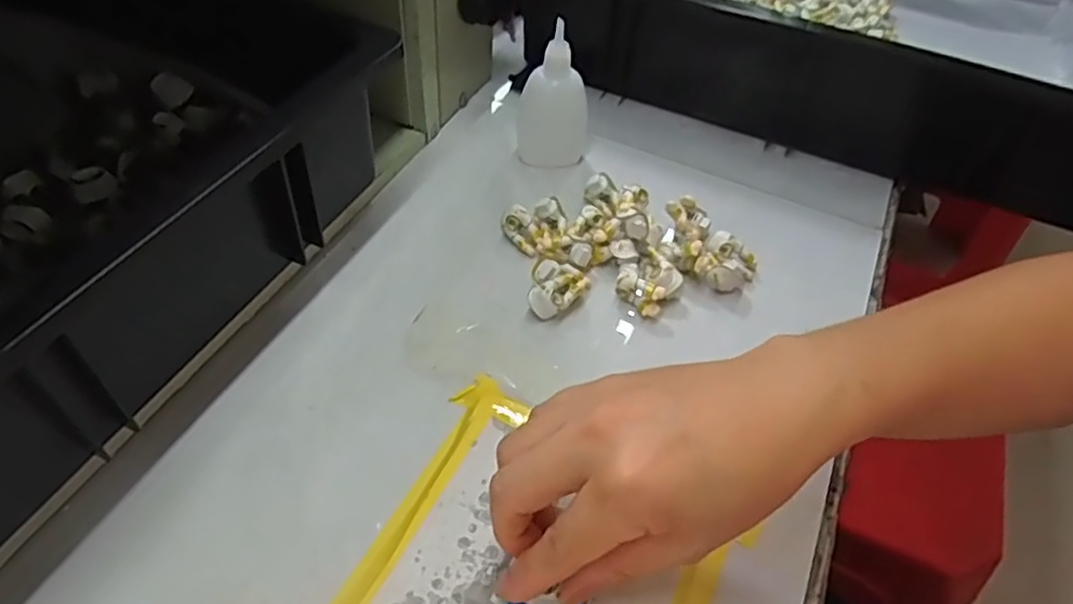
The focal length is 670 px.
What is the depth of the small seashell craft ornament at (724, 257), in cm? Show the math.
Opposite edges: (705, 240), (751, 281)
Actual size: about 3.6 cm
Apparent size = sqrt((751 - 705)^2 + (281 - 240)^2) = 62 px
Depth = focal length * actual size / apparent size = 670 * 3.6 / 62 = 38.9 cm
